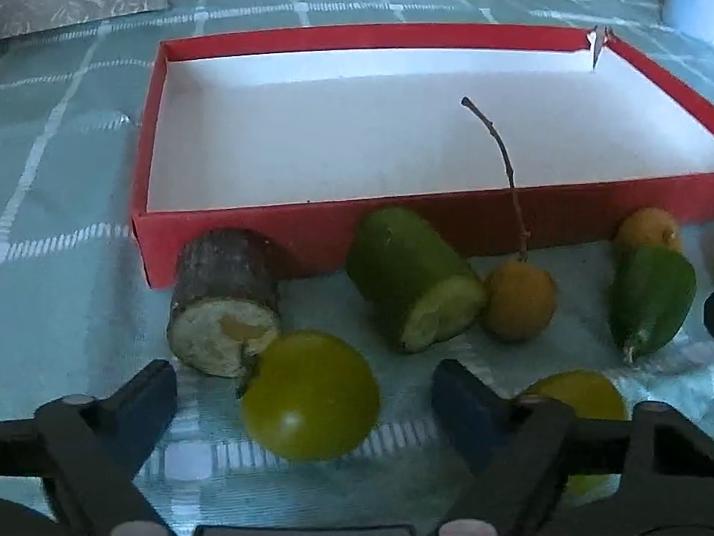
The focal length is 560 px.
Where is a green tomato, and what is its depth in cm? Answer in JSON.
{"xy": [312, 398], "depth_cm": 13.2}
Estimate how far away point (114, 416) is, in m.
0.104
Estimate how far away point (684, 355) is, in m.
0.166
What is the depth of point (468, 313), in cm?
16.9
